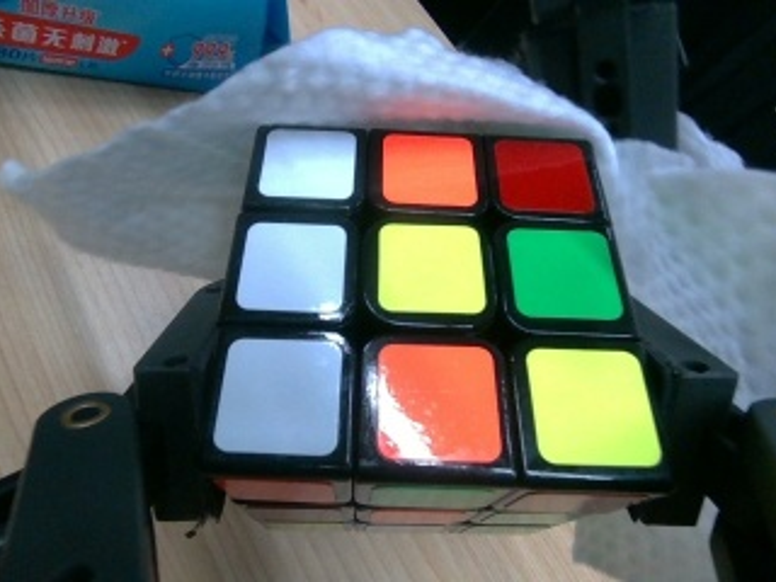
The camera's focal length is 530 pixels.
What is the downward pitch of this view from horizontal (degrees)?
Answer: 37°
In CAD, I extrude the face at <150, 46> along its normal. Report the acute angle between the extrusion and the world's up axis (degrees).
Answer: 85°
